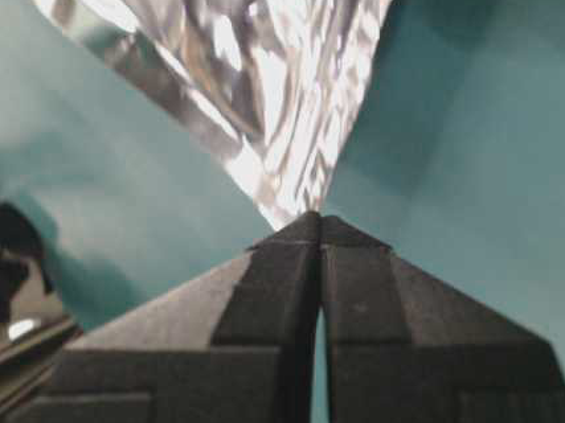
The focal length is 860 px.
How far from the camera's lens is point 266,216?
0.258m

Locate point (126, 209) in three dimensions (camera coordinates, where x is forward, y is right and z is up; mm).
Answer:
(344, -62, 1)

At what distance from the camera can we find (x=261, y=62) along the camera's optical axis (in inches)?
9.15

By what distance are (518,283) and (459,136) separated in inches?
1.62

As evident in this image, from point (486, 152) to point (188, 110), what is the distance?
0.102m

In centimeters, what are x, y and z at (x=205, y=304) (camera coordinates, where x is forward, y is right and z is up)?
(10.5, -0.9, -1.1)

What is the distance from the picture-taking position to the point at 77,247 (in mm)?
392

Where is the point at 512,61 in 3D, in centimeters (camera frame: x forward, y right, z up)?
(19.0, 5.2, 3.4)

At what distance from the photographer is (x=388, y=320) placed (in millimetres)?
97

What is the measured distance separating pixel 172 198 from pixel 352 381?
0.778 feet

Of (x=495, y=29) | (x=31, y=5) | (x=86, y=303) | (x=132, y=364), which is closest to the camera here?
(x=132, y=364)

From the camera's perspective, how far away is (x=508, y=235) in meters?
0.213

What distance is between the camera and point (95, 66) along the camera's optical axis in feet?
1.037

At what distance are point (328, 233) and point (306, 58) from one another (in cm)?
9.1

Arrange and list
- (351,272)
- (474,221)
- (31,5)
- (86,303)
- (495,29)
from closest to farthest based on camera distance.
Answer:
(351,272) → (495,29) → (474,221) → (31,5) → (86,303)

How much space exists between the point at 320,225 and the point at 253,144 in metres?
0.108

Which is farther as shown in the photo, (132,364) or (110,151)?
(110,151)

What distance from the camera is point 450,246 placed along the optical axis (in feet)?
0.749

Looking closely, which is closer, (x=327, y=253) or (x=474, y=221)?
(x=327, y=253)

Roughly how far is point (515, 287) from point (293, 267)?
0.115m

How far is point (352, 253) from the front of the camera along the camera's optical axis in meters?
0.125

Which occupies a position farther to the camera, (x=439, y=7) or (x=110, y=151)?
(x=110, y=151)

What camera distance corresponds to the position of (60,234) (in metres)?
0.399
